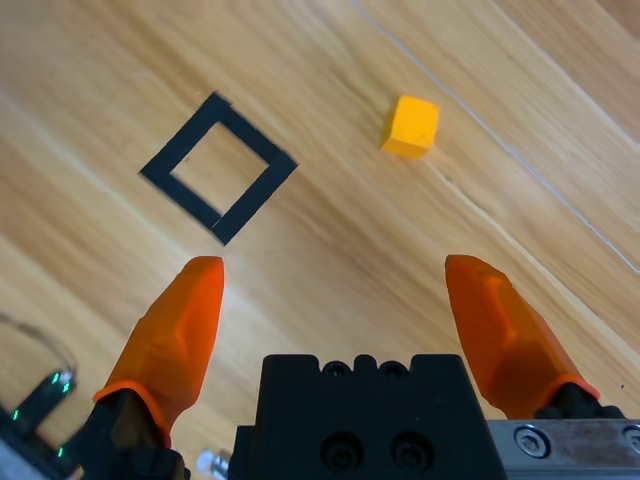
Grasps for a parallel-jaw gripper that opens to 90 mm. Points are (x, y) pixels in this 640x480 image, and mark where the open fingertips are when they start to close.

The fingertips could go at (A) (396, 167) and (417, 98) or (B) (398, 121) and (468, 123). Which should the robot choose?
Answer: A

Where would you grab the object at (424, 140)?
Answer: [[396, 173], [412, 91]]

